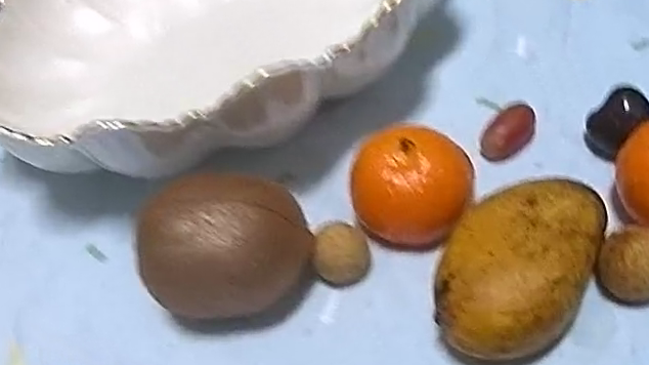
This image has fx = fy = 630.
Which way, left or right in the camera's view, would the brown kiwi at x=220, y=246 move if kicked on the side turned away from the mango at x=517, y=272?
[A] right
[B] left
Answer: A
Which way would a fan aimed from the mango at x=517, y=272 at the brown kiwi at x=220, y=246 push the air, right or left as seen by the camera?
[A] left
[B] right
Answer: A
